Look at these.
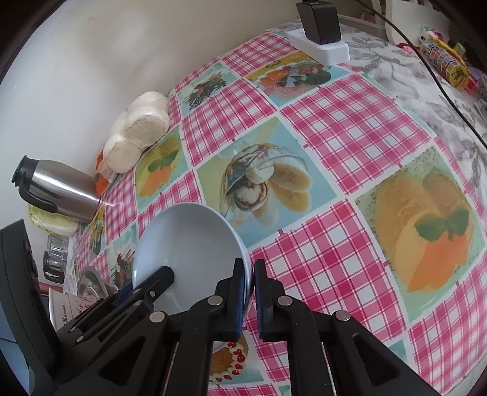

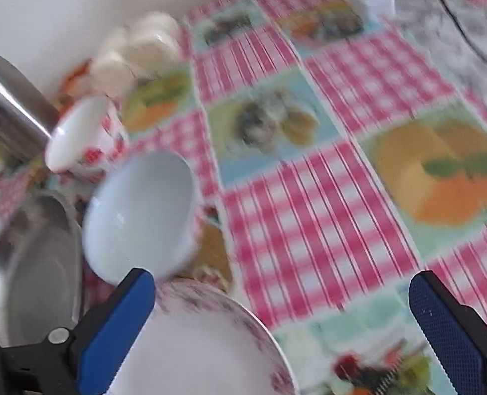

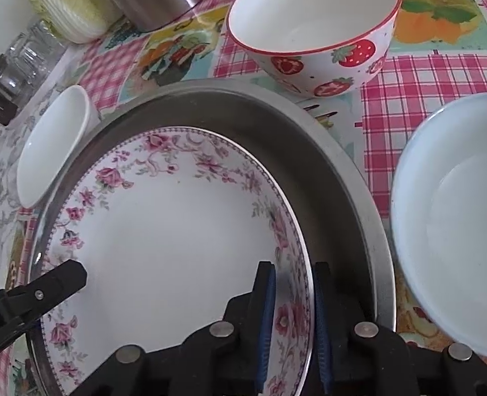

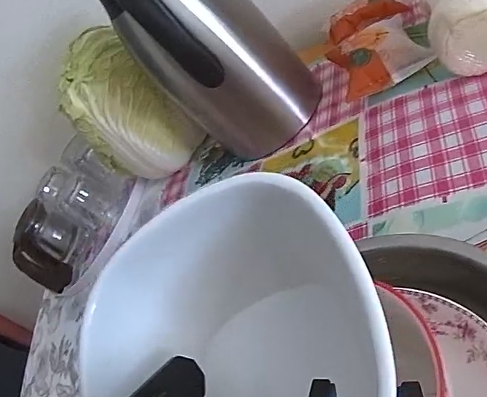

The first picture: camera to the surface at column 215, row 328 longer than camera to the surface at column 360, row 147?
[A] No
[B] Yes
[A] No
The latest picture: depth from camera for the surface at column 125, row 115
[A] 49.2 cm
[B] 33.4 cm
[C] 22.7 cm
[A] 49.2 cm
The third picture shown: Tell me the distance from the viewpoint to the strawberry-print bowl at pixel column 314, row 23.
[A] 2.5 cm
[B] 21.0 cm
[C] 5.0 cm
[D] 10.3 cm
[B] 21.0 cm
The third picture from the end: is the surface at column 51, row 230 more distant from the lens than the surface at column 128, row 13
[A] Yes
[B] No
[B] No
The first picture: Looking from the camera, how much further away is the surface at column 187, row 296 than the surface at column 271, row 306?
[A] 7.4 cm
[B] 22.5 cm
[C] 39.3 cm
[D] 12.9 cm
[A] 7.4 cm
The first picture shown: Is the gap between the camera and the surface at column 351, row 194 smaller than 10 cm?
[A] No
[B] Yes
[A] No
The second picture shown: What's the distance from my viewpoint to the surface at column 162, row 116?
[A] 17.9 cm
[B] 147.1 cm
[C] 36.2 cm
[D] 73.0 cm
[C] 36.2 cm
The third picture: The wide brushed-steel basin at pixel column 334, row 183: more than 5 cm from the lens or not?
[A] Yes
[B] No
[A] Yes
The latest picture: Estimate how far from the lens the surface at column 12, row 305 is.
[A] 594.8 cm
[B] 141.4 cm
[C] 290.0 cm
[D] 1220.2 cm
[B] 141.4 cm
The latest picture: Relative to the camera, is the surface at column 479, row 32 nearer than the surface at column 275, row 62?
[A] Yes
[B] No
[A] Yes
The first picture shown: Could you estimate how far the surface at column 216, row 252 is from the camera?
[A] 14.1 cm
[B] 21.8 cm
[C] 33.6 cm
[A] 14.1 cm
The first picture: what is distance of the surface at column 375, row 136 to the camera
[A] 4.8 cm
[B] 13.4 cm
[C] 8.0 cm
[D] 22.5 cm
[B] 13.4 cm
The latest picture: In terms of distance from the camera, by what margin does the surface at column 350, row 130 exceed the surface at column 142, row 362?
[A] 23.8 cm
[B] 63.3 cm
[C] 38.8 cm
[A] 23.8 cm
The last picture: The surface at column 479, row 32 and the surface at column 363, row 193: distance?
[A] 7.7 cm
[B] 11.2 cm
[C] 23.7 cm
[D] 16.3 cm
[D] 16.3 cm
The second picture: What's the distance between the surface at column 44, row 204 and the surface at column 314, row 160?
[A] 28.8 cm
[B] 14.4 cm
[A] 28.8 cm
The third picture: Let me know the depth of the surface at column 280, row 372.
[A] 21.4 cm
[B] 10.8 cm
[B] 10.8 cm
